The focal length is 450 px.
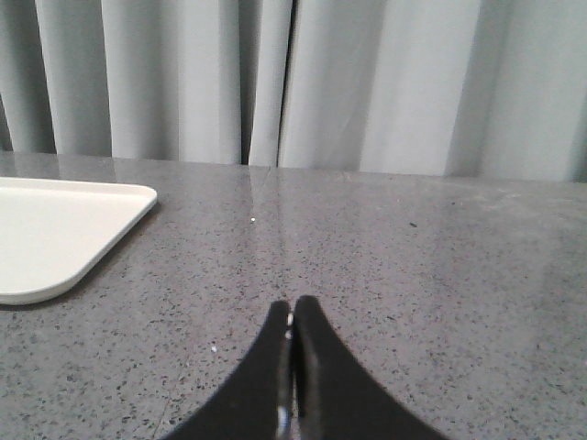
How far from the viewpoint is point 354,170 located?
63.7 cm

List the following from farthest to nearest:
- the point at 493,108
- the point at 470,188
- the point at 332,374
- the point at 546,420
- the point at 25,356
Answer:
1. the point at 493,108
2. the point at 470,188
3. the point at 25,356
4. the point at 546,420
5. the point at 332,374

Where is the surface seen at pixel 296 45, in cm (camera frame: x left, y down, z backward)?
(-0.8, -21.3, -58.7)

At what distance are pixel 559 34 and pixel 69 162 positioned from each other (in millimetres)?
658

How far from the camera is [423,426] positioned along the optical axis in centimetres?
6.3

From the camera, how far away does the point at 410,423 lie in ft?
0.206

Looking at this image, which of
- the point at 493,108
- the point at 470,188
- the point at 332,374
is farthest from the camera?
the point at 493,108

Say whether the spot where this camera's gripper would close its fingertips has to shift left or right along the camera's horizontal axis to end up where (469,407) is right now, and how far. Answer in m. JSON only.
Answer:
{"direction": "right", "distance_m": 0.087}

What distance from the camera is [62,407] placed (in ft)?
0.722

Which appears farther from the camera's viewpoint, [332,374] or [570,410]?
[570,410]

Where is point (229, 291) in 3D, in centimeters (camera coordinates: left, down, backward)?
(4.4, 5.9, -32.4)

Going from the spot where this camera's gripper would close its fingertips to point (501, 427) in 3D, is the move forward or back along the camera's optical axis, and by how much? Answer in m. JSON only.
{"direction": "forward", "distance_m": 0.103}

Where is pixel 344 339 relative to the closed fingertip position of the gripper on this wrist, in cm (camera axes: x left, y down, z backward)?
(-3.0, 4.8, -16.2)

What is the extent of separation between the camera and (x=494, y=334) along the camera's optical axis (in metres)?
0.290

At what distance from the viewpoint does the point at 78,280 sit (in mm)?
314

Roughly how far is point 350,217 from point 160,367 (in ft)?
0.887

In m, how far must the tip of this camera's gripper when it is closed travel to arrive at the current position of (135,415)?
0.143

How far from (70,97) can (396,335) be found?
0.571m

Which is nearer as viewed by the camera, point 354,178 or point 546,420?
point 546,420

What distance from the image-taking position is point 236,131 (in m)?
0.642

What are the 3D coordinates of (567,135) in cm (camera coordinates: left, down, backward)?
(-36.9, -9.9, -60.8)

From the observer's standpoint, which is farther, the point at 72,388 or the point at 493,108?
the point at 493,108

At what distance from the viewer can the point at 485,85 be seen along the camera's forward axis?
60.7 cm

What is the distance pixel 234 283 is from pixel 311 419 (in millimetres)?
272

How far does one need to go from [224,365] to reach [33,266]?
0.614 feet

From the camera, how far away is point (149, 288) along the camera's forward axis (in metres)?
0.324
